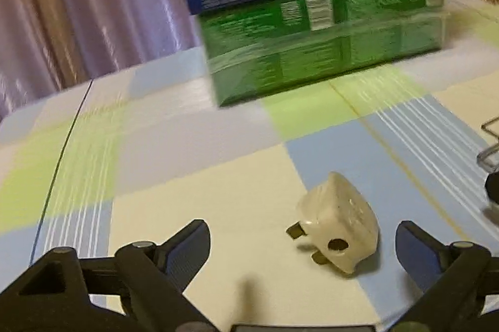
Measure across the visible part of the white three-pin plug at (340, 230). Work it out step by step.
Physical size ~ 4.6 cm
Edges: (304, 194), (368, 258)
Size in pixels = sqrt((368 - 304)**2 + (258 - 194)**2) = 91 px
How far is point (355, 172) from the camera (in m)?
0.258
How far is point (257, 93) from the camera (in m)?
0.354
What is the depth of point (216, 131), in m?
0.320
